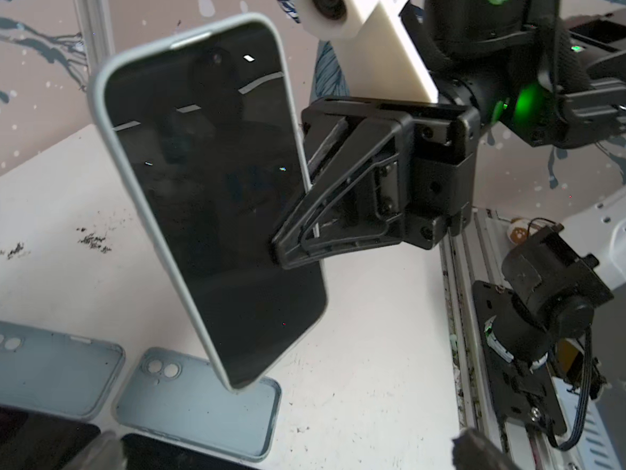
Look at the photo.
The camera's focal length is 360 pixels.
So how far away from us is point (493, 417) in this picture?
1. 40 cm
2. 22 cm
1
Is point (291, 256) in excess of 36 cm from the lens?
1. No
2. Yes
1
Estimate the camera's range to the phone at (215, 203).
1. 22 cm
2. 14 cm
2
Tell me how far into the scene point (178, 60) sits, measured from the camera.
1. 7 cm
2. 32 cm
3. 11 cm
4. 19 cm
3
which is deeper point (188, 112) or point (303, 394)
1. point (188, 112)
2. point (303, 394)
2
